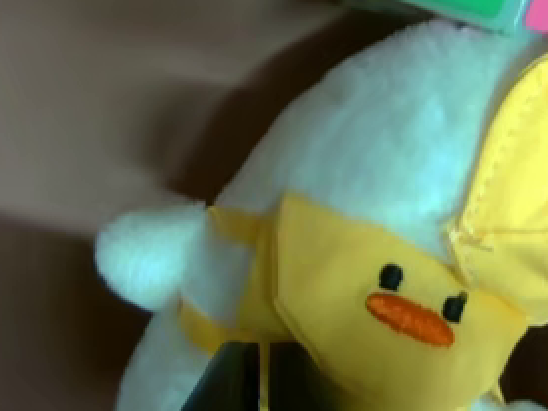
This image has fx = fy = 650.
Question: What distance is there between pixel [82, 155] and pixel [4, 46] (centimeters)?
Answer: 3.0

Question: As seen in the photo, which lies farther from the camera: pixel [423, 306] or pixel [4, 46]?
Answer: pixel [4, 46]

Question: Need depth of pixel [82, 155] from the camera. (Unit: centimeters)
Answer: 15.2

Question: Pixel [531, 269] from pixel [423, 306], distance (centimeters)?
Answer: 1.5

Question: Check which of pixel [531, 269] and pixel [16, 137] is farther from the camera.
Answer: pixel [16, 137]

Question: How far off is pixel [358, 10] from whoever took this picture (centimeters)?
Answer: 14.5

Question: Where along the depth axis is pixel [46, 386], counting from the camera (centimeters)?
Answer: 17.0

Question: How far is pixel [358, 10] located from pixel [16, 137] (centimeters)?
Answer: 8.5

